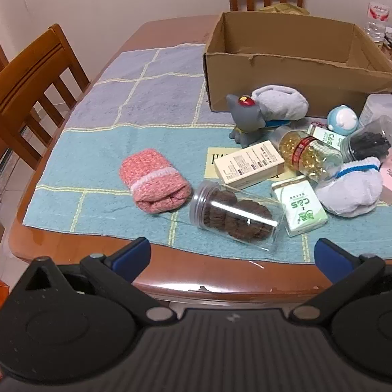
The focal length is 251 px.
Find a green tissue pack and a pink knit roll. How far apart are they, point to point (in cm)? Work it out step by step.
Green tissue pack: pixel (299, 205), depth ~ 27.4 cm
Pink knit roll: pixel (155, 183), depth ~ 27.4 cm
Offset across the image ~ 16.4 cm
Depth offset = 27.4 - 27.4 = 0.0 cm
Distance = sqrt(offset across the image**2 + depth offset**2) = sqrt(16.4**2 + 0.0**2) = 16.4 cm
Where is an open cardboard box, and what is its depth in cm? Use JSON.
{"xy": [296, 71], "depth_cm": 31.4}
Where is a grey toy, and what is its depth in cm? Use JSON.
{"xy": [245, 119], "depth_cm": 30.9}
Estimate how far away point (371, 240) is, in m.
0.264
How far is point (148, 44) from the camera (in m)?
0.587
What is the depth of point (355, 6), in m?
1.002
